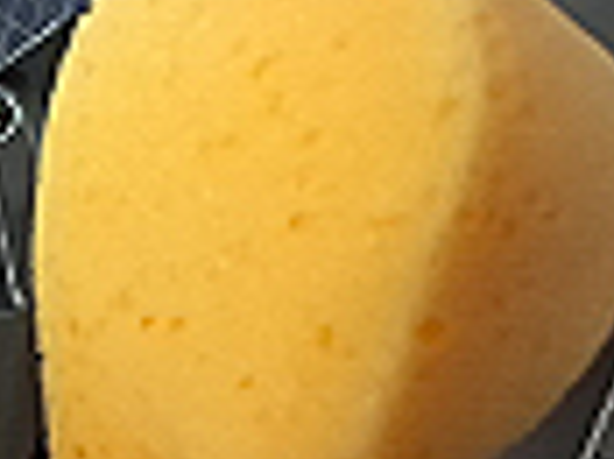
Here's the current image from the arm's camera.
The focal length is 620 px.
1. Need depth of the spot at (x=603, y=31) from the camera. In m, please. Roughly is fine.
approx. 0.41 metres
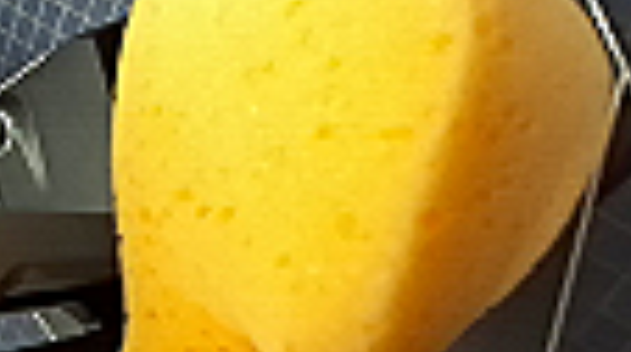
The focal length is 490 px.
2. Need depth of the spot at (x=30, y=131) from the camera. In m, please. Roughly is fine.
approx. 0.54 metres
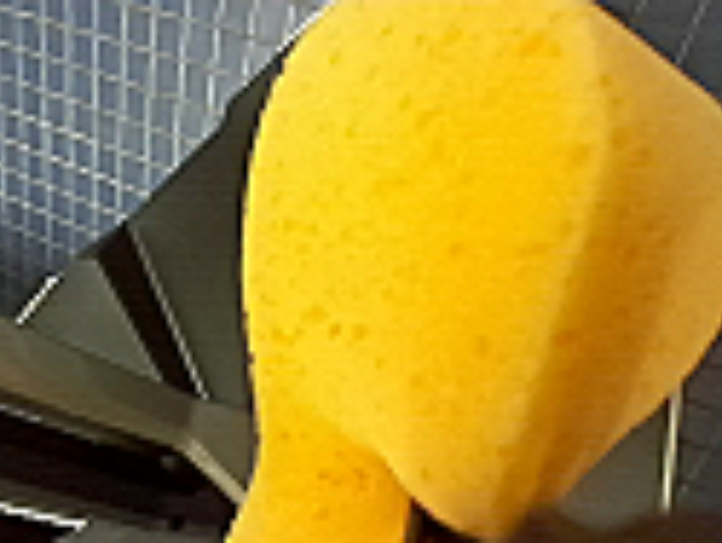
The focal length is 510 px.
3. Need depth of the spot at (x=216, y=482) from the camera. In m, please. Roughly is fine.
approx. 0.30 metres
